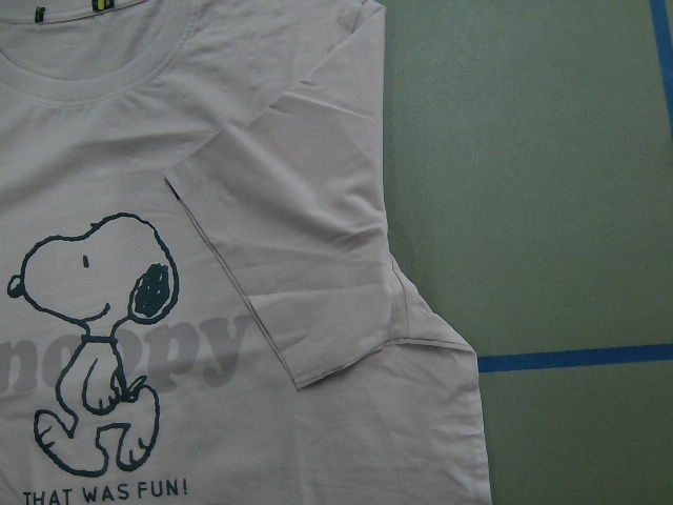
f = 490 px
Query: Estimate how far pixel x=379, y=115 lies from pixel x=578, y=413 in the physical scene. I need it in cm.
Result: Approx. 22.9 cm.
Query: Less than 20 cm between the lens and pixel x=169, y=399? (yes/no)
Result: No.
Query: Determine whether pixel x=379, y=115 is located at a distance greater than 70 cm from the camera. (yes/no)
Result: No.
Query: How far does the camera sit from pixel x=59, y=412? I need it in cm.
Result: Approx. 32.1 cm.
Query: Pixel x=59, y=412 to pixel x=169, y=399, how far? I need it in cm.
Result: Approx. 7.6 cm.
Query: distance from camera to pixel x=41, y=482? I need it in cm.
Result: Approx. 31.6 cm.
